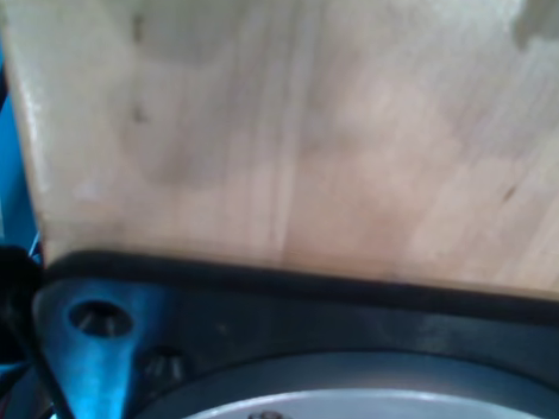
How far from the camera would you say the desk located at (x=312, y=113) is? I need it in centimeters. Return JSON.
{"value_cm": 10.9}

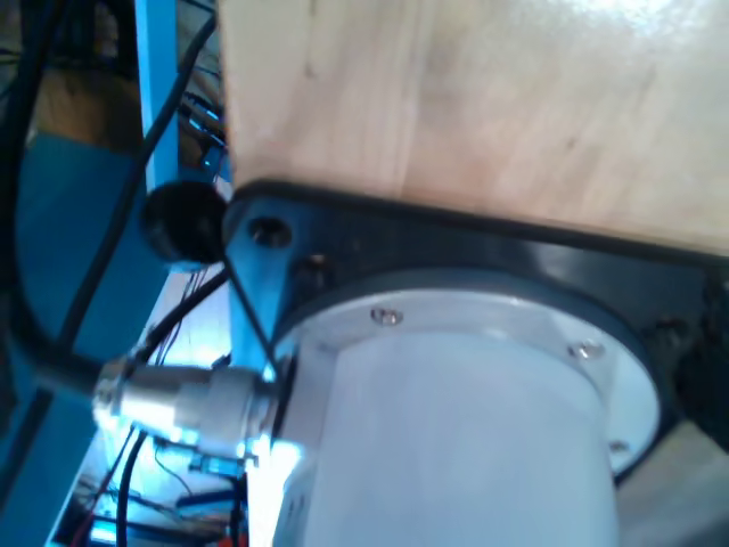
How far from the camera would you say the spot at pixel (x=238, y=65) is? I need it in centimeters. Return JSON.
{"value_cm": 15.3}

